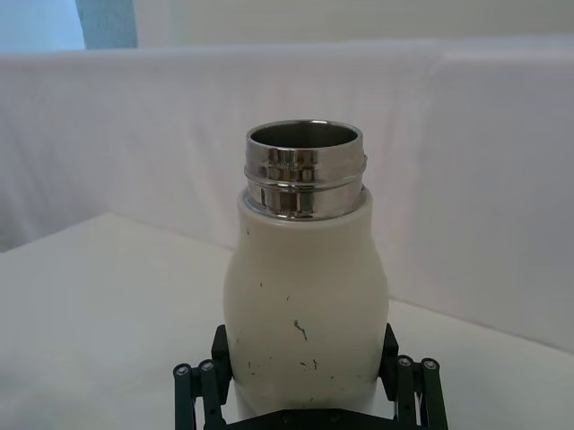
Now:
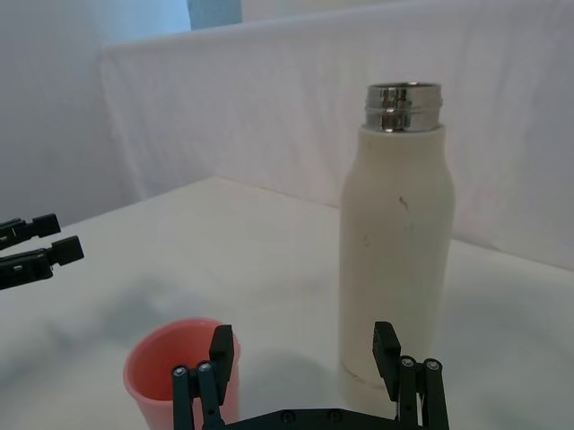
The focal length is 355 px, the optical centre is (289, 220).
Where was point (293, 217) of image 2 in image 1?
[196, 262]
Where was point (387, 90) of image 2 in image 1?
moved
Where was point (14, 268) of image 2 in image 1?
out of view
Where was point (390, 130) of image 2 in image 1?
moved
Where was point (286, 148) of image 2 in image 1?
[186, 187]
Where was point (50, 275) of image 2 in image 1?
out of view
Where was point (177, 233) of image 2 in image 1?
[54, 290]
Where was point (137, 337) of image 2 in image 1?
out of view
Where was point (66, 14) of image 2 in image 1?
out of view
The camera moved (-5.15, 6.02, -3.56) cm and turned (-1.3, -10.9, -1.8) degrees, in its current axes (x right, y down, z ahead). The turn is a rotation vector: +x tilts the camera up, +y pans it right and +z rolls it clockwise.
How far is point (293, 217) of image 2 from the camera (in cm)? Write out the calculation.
In image 1: (196, 262)
Lens distortion: small
With the camera's turn undone = (196, 262) rotated by (1.3, 10.9, 1.8) degrees = (265, 251)
Disparity in y = 251 - 217 = 34 px
Pixels from centre = 251 - 220 = 31 px
Depth = (focal length · move down - pixels from centre · move ahead) / disparity = (355 · 6.02 - 31 · (-3.56)) / 34 = (2137.1 - (-110.36)) / 34 = 2247.46 / 34 = 66.1 cm
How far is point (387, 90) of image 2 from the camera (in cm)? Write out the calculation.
In image 1: it moved, so can't triangulate
Depth by eye ≈ 18.4 cm
